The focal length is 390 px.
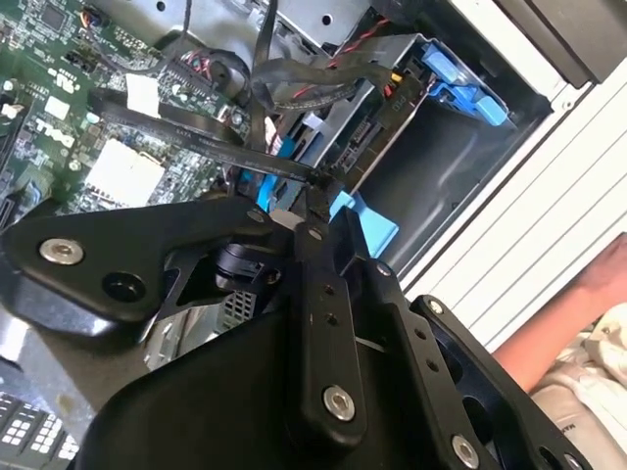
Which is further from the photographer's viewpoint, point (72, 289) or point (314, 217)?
point (314, 217)

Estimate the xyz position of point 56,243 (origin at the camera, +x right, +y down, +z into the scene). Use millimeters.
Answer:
(-45, 2, 67)

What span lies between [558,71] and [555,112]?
0.66 inches

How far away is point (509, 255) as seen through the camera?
408mm

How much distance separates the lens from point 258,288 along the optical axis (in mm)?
110

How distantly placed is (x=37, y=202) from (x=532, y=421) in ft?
1.084

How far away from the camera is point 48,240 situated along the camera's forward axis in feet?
0.221

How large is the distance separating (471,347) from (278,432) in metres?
0.062

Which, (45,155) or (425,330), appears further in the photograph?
(45,155)

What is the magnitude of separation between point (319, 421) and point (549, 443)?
0.182ft

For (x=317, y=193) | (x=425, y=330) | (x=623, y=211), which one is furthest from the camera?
(x=623, y=211)

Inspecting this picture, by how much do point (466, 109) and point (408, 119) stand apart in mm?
42

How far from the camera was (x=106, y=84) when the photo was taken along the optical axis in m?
0.269

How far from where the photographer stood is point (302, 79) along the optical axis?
125 mm

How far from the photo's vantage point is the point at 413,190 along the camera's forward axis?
0.771 ft

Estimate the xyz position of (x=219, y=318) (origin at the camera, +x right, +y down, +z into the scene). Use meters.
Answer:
(-0.050, 0.045, 0.208)

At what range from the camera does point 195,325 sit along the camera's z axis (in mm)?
231

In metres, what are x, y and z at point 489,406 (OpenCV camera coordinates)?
(0.042, 0.041, 0.092)

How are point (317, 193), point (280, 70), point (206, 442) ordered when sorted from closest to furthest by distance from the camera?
point (206, 442), point (280, 70), point (317, 193)

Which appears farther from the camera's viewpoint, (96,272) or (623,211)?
(623,211)

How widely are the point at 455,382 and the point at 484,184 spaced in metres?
0.113

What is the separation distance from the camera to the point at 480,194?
18.4cm

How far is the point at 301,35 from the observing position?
0.209 metres
